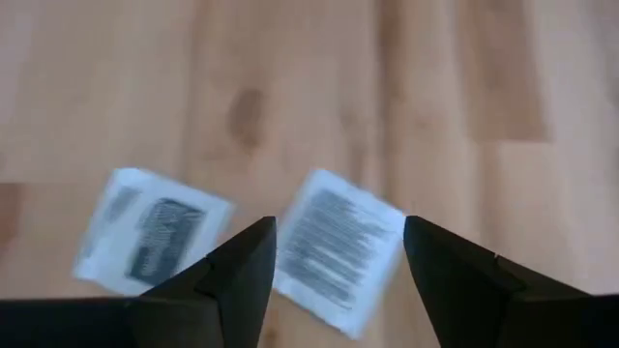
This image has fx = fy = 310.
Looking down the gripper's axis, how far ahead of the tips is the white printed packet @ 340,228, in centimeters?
2.9 centimeters from the fingertips.
